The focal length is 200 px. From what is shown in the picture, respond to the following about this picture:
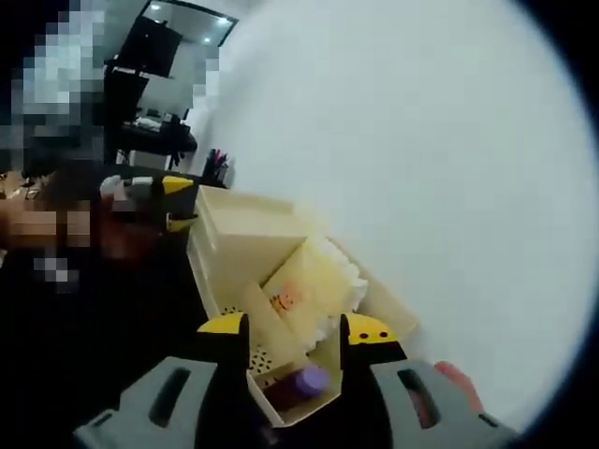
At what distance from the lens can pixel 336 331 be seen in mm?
244

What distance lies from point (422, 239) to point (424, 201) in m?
0.058

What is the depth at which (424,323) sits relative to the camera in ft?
0.755

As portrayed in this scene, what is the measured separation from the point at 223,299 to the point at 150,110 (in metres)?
2.687

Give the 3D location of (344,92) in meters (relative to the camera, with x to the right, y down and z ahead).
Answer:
(0.108, -0.299, 0.368)

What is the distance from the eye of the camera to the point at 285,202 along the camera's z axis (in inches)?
16.73

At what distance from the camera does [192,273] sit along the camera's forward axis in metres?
0.318

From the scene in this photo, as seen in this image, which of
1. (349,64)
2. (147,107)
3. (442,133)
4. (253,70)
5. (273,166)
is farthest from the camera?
(147,107)

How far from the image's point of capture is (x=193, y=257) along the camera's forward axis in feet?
1.026

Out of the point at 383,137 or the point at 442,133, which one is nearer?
the point at 442,133

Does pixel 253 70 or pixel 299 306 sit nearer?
pixel 299 306

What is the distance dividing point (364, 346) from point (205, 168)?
743mm

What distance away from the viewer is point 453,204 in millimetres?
218

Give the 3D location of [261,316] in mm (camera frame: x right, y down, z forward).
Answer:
(-51, 134, 260)

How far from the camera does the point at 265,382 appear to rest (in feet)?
0.662

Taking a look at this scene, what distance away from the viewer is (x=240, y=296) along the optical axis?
11.62 inches

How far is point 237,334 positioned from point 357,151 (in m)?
0.355
